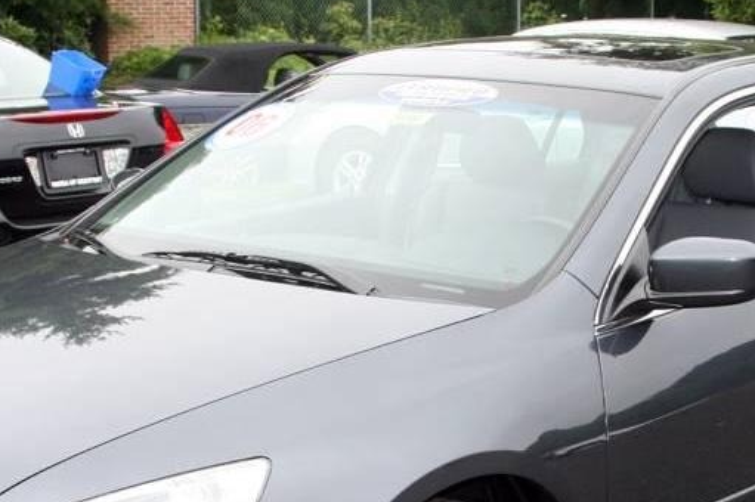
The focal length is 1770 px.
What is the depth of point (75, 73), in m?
8.344
